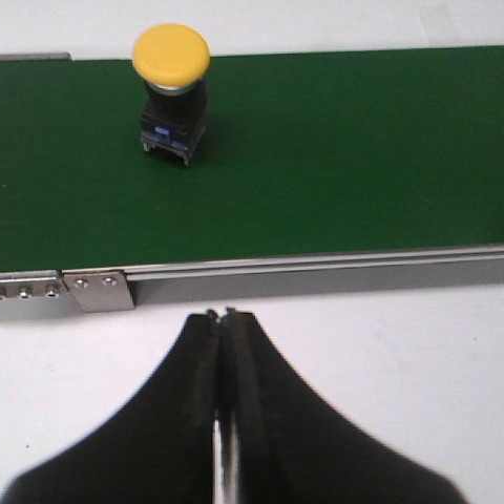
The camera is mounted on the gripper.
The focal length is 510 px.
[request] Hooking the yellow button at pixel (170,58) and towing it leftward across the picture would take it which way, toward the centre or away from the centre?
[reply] away from the centre
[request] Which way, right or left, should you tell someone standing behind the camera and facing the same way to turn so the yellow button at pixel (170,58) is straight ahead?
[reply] left
